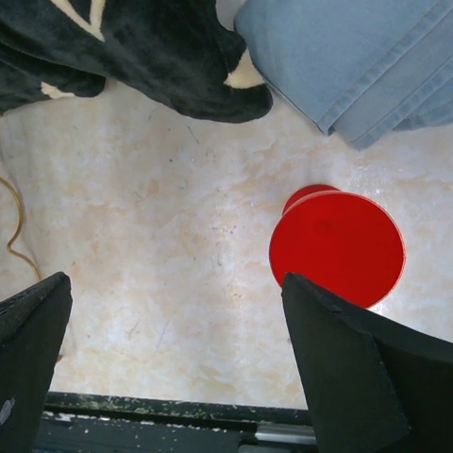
Laterally, the blue cloth at pixel (369, 68) lies away from the gripper tips by 17 centimeters right.
Along where the gripper points, the separation between its tips and the blue cloth at pixel (369, 68) is 24 centimeters.
